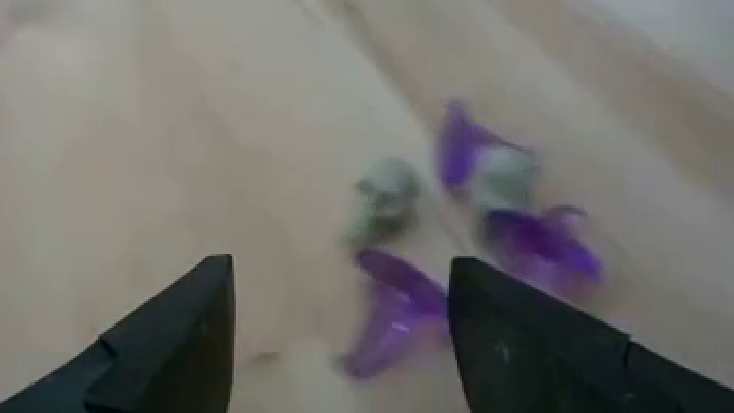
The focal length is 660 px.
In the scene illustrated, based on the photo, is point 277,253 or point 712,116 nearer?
point 277,253

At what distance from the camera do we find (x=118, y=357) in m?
0.07

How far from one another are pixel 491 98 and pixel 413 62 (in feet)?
0.08

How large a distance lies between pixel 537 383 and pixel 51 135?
13.4 centimetres

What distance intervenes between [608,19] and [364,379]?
0.429 ft

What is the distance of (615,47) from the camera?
0.613 feet

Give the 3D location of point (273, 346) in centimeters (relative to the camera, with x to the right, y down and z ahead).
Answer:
(-1.8, 2.7, 12.7)

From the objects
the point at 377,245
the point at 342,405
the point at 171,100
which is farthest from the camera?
the point at 171,100

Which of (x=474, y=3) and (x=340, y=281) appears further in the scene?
(x=474, y=3)

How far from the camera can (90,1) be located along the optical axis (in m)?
0.20

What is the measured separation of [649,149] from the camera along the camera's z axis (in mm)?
163

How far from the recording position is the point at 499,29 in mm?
191

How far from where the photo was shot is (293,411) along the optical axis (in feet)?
0.39

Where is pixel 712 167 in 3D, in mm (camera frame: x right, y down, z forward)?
(78, -9, 160)

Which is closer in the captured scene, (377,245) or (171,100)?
(377,245)

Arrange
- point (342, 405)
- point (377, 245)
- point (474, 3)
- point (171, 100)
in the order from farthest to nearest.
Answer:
1. point (474, 3)
2. point (171, 100)
3. point (377, 245)
4. point (342, 405)

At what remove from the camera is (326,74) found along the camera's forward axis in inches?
6.97

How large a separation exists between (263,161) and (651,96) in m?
0.10

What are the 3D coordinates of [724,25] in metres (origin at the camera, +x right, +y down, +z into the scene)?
(0.099, -0.051, 0.194)

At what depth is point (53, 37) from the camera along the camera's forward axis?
18.5cm

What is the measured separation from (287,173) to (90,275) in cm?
5.0

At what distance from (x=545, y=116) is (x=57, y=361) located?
125 millimetres

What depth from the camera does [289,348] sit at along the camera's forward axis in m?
0.13
